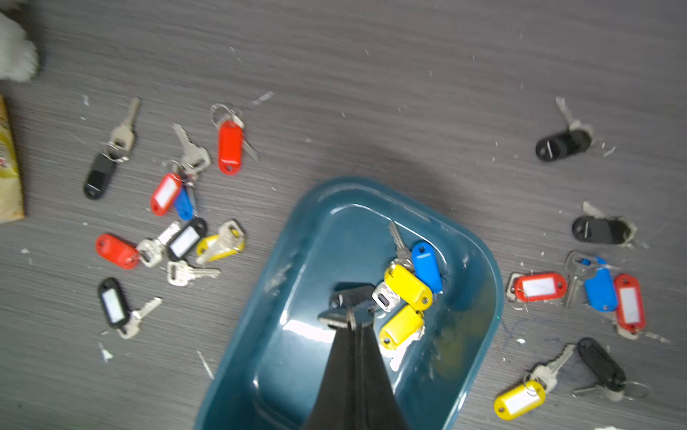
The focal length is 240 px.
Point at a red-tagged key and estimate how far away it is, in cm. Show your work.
Position in the image: (113, 248)
Endpoints: (96, 240), (137, 262)
Span in pixels = sqrt((137 - 96)**2 + (262 - 240)**2) = 47 px
Physical span ~ 5.0 cm
Depth = focal length * physical span / span in pixels = 240 * 5.0 / 47 = 25.5 cm
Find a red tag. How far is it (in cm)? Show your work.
Position in the image: (547, 285)
Endpoints: (515, 290), (566, 284)
Span in pixels = sqrt((566 - 515)**2 + (290 - 284)**2) = 51 px
Physical span ~ 5.0 cm
Depth = focal length * physical span / span in pixels = 240 * 5.0 / 51 = 23.5 cm
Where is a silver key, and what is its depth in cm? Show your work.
Position in the image: (182, 273)
Endpoints: (167, 273), (220, 273)
Span in pixels = 220 - 167 = 53 px
Physical span ~ 5.4 cm
Depth = focal length * physical span / span in pixels = 240 * 5.4 / 53 = 24.5 cm
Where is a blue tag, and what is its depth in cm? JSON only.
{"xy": [425, 263], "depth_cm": 22.4}
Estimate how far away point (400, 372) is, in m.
0.23
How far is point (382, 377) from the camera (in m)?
0.07
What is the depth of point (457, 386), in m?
0.17
